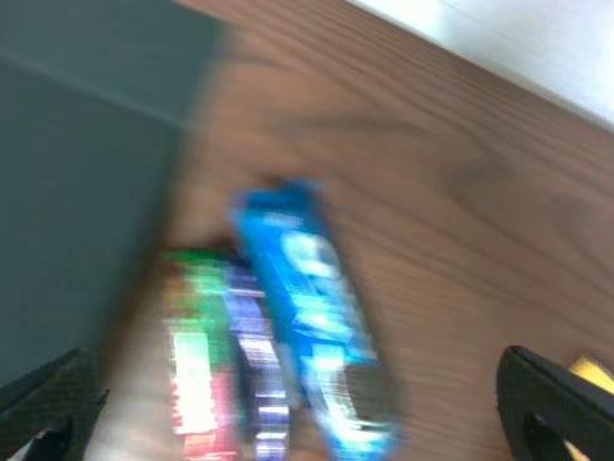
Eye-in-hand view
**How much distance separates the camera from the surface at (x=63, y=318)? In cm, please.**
About 19.6 centimetres

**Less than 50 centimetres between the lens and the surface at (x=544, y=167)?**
Yes

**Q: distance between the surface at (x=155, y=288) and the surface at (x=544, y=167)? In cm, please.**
About 29.9 centimetres

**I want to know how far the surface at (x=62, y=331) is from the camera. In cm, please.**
About 19.3 centimetres

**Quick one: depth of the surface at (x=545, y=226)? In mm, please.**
About 324 millimetres

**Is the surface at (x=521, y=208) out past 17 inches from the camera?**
No

